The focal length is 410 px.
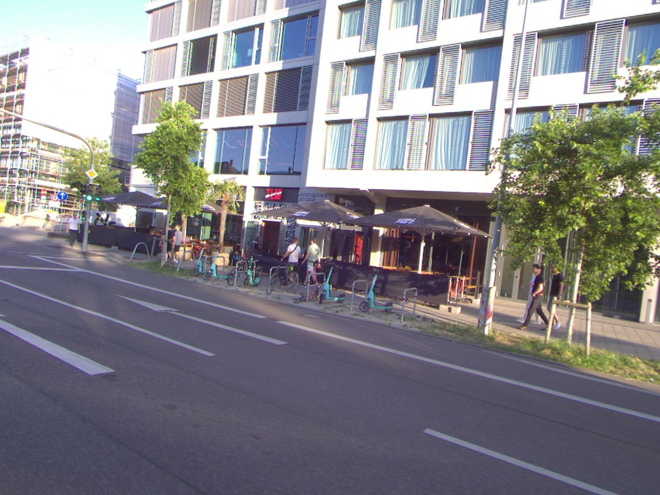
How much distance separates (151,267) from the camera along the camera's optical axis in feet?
54.3

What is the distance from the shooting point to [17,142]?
5729 cm

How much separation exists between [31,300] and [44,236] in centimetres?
2589

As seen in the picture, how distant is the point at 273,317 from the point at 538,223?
6323mm

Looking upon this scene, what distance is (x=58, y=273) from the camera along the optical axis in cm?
1198

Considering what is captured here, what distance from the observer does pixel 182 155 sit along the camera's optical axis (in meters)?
15.8

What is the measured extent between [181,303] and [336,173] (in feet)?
40.1

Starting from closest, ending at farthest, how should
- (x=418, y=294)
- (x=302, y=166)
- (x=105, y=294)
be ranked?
(x=105, y=294)
(x=418, y=294)
(x=302, y=166)

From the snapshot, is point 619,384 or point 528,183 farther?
point 528,183

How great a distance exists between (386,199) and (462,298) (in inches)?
277

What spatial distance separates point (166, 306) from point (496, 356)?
22.9 feet

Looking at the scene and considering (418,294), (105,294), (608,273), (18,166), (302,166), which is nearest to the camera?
(608,273)

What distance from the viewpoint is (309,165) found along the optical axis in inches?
827

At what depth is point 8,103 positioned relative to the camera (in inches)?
2114

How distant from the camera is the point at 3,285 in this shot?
28.7ft

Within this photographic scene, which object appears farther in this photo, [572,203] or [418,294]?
[418,294]

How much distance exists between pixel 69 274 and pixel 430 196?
14.2 meters

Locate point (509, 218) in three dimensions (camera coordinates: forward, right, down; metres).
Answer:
(9.26, 4.14, -0.65)

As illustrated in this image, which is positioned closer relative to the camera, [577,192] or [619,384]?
[619,384]

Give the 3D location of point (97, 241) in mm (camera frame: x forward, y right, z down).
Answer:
(24466, -13628, -320)

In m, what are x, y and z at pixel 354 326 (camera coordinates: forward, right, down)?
(9.74, 0.59, 1.82)

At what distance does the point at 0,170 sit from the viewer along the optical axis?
54.8 metres

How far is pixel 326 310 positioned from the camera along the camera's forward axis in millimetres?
11467
